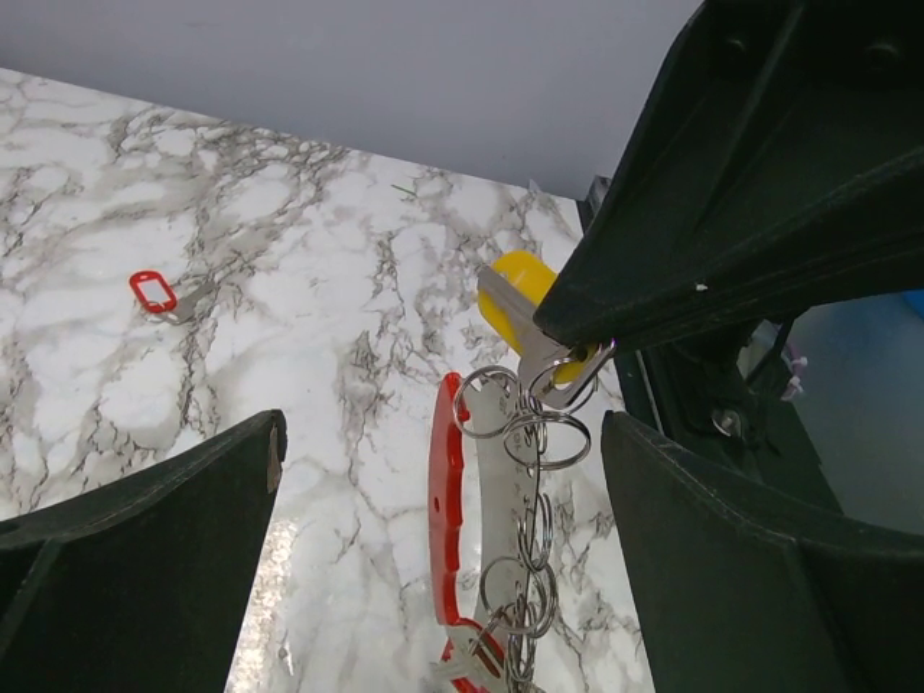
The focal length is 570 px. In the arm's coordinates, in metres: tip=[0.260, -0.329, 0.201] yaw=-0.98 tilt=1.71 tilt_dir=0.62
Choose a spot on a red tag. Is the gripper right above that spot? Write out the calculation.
Red tag: pixel (152, 289)
Where the gripper would land: (376, 670)
Gap right in the image ~ -0.193 m
Gap up in the image ~ 0.238 m
Image right, in the arm's axes = (cos(yaw), sin(yaw)) = (cos(-0.98), sin(-0.98)) = (0.557, -0.830)
Image up, in the arm's axes = (-sin(yaw), cos(yaw)) = (0.830, 0.557)
Move = gap right * image right + gap up * image up = -0.193 * (0.557, -0.830) + 0.238 * (0.830, 0.557) = (0.090, 0.293) m
Goal = tip + move = (0.260, -0.329) + (0.090, 0.293) = (0.350, -0.036) m
Distance to move = sqrt(0.090**2 + 0.293**2) = 0.307 m
Lined up (within 0.02 m)? 0.307 >= 0.02, so no
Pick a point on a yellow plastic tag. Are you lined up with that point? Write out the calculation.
Yellow plastic tag: pixel (521, 267)
Where the gripper would land: (376, 670)
Gap right in the image ~ 0.015 m
Gap up in the image ~ 0.030 m
Image right, in the arm's axes = (cos(yaw), sin(yaw)) = (cos(-0.98), sin(-0.98)) = (0.557, -0.830)
Image up, in the arm's axes = (-sin(yaw), cos(yaw)) = (0.830, 0.557)
Move = gap right * image right + gap up * image up = 0.015 * (0.557, -0.830) + 0.030 * (0.830, 0.557) = (0.033, 0.004) m
Goal = tip + move = (0.260, -0.329) + (0.033, 0.004) = (0.293, -0.325) m
Distance to move = sqrt(0.033**2 + 0.004**2) = 0.033 m
Lined up (within 0.02 m)? 0.033 >= 0.02, so no
